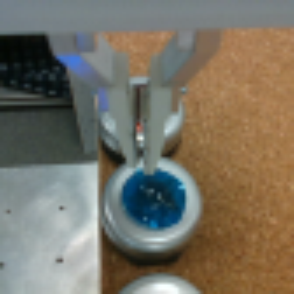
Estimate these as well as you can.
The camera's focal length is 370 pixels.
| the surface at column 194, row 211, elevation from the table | 37 mm |
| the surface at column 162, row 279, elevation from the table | 35 mm |
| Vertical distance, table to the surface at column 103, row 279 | 0 mm |
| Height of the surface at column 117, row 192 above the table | 42 mm |
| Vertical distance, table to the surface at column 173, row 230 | 38 mm |
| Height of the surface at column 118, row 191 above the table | 42 mm |
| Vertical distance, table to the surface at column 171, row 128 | 35 mm |
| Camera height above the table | 268 mm |
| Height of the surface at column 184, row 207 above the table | 41 mm |
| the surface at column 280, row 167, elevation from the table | 0 mm |
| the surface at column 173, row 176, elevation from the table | 41 mm |
